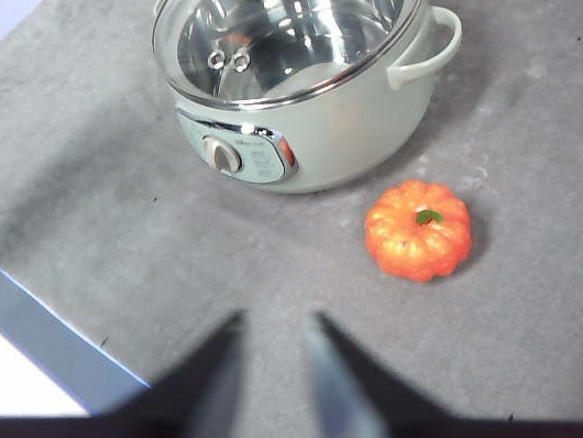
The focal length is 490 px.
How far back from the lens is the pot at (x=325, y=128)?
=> ~393 mm
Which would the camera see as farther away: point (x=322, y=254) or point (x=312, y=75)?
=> Point (x=312, y=75)
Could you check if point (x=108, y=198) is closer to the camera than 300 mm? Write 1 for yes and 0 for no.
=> 0
